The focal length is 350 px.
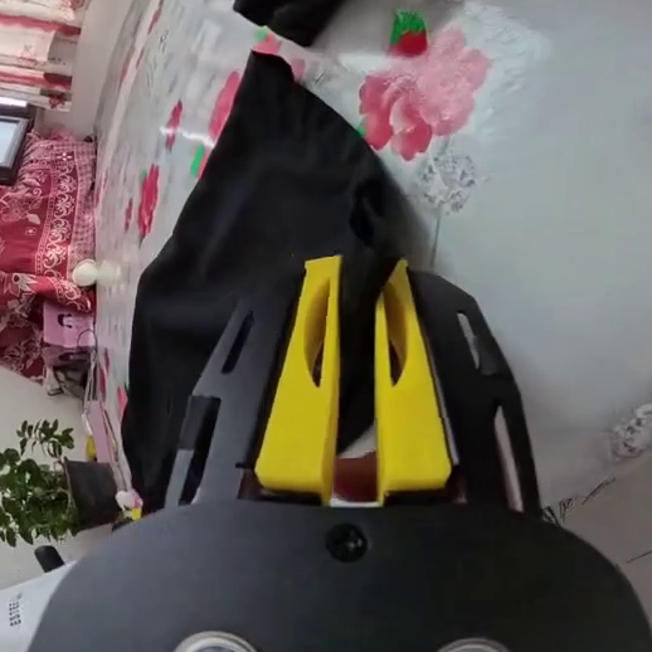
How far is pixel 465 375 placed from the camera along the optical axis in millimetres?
78

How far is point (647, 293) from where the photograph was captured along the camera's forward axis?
10.2 cm

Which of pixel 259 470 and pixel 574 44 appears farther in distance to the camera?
pixel 574 44

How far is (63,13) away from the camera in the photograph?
1.014 meters

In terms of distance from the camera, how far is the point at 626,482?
111 mm

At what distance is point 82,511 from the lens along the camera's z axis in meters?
0.897

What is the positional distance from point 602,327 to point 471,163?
0.321ft

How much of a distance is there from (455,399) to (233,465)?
0.048 metres

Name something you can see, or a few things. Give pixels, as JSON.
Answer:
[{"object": "shorts", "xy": [258, 219]}]

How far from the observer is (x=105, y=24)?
46.80 inches

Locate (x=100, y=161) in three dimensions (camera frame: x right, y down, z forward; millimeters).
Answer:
(-1102, -744, 1382)

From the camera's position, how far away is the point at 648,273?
0.100 meters

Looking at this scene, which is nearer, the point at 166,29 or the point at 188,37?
the point at 188,37

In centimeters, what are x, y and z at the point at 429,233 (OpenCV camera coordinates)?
(5.4, -4.7, 17.5)

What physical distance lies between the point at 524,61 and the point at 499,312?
0.404 feet

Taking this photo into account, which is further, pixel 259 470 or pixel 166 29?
pixel 166 29

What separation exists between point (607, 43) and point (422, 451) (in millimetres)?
178

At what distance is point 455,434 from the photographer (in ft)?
0.225
